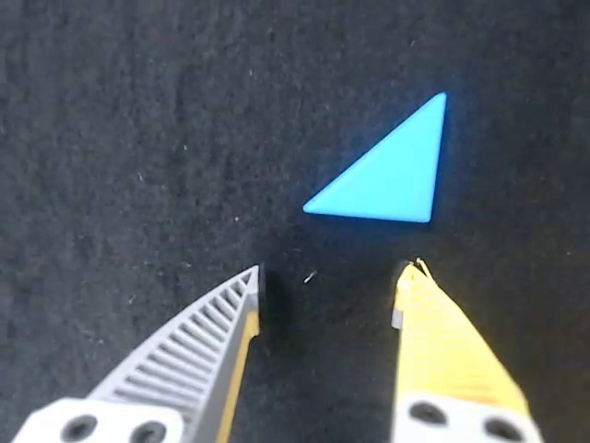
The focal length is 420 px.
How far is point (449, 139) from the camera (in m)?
0.132
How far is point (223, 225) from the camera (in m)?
0.136
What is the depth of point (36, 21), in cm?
13.1
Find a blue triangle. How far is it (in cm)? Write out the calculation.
Position in the image: (392, 176)
Edges: (371, 148), (430, 219)
Size in pixels = √((430 - 371)² + (219 - 148)²) = 92 px
Actual size ≈ 2.9 cm
Depth = focal length · actual size / size in pixels = 420 · 2.9 / 92 = 13.2 cm
